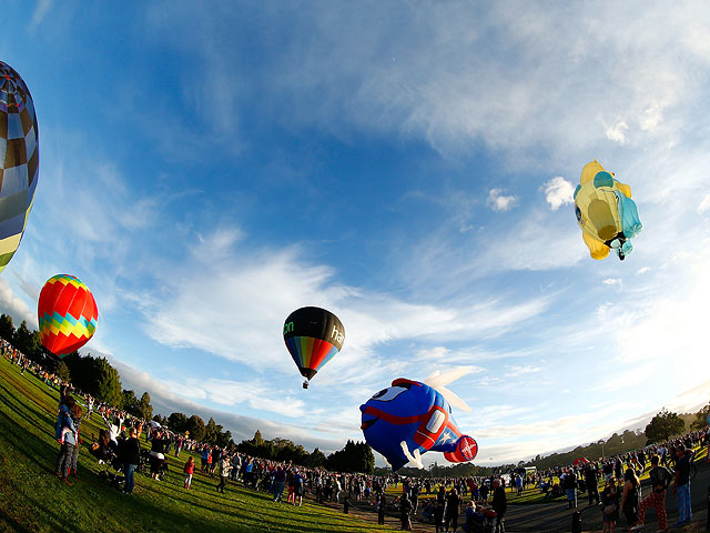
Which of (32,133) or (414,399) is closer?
(32,133)

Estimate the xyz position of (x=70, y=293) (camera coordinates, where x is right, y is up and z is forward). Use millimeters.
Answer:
(-17523, -1674, 25047)

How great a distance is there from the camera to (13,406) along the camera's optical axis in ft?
54.1

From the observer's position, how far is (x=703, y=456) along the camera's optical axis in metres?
30.6

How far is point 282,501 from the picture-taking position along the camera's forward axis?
23.0 m

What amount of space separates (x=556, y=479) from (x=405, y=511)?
81.0 feet

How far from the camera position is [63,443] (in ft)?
31.7

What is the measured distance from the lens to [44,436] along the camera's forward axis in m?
14.2

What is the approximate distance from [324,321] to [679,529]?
21.6 meters

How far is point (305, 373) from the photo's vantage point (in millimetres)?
29250

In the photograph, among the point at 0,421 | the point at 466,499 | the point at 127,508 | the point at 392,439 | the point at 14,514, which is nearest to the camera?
the point at 14,514

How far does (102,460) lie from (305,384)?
16288 mm

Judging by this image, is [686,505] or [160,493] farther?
[160,493]

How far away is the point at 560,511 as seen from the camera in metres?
20.5

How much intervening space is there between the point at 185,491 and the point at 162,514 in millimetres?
5883

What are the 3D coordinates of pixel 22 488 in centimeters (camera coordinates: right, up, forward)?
(-683, -455, 836)

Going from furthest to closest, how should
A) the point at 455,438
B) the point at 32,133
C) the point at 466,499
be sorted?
the point at 466,499 → the point at 455,438 → the point at 32,133

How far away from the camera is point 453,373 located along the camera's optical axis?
27578 millimetres

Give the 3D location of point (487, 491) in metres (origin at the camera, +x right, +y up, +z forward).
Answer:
(12.01, -20.35, 36.84)

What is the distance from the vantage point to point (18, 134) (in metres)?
13.7

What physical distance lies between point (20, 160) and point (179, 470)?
58.8 ft

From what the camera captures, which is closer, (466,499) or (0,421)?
(0,421)

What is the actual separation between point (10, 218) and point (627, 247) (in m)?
21.6
